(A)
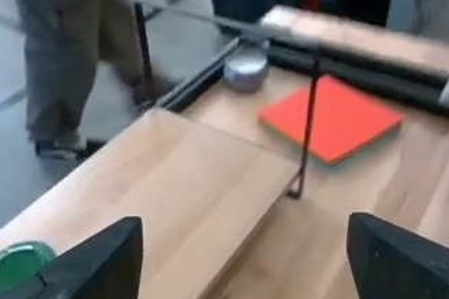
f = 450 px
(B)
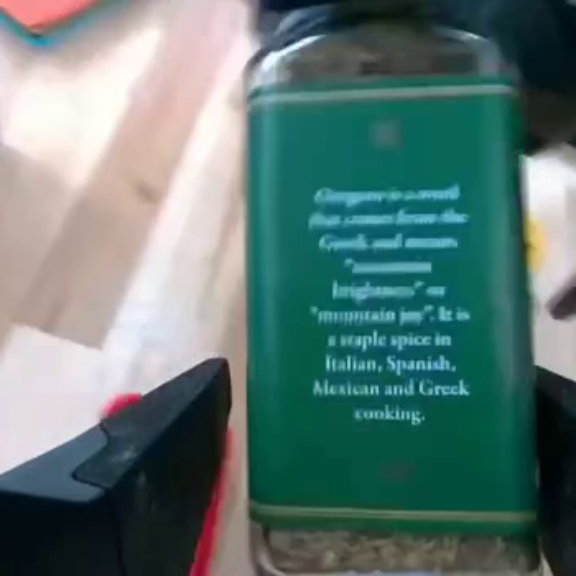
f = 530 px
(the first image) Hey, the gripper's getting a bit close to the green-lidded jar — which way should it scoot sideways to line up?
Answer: left
